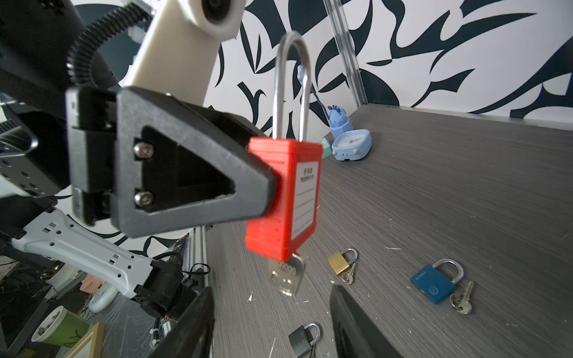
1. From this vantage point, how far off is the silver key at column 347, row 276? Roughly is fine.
Maybe 348 mm.
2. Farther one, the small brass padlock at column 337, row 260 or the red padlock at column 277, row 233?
The small brass padlock, by depth.
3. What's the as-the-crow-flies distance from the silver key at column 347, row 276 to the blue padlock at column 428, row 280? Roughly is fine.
My estimate is 116 mm.
